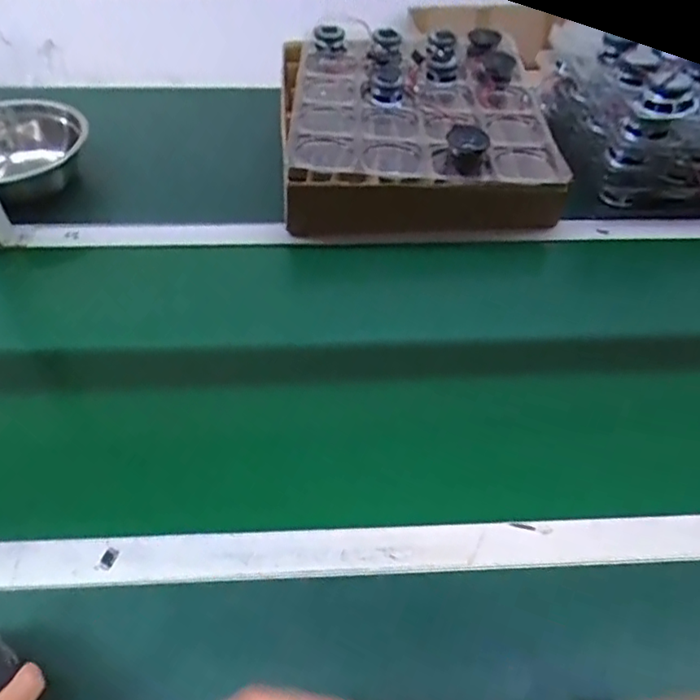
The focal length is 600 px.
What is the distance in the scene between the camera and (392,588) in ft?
1.660

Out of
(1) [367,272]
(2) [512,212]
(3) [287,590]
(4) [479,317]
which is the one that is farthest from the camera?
(4) [479,317]

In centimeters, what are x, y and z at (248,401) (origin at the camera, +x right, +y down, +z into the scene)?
(-12.1, 6.2, 71.8)

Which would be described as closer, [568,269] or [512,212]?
[512,212]

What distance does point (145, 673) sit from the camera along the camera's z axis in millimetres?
468

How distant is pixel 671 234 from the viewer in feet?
2.625

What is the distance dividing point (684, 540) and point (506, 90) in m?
0.648

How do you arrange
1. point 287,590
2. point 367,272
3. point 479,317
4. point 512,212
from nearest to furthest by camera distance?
point 287,590 < point 512,212 < point 367,272 < point 479,317

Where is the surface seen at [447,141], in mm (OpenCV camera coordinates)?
(124, -265, 763)

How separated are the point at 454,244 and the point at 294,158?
0.774 ft

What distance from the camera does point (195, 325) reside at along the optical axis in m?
0.969

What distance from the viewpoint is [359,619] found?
0.492 meters

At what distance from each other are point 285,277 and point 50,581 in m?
0.492

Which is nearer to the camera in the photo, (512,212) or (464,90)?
(512,212)

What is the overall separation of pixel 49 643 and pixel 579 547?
1.481 ft

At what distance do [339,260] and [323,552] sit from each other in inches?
16.69

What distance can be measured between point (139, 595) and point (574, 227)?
67.4 cm

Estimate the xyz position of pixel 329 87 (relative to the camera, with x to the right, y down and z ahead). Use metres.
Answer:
(-0.030, -0.380, 0.869)

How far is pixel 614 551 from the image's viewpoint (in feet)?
1.754

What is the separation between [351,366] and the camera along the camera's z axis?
2.259 feet

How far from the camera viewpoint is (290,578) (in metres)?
0.513

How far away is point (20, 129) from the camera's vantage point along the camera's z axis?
0.844m

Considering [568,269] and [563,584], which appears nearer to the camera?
[563,584]
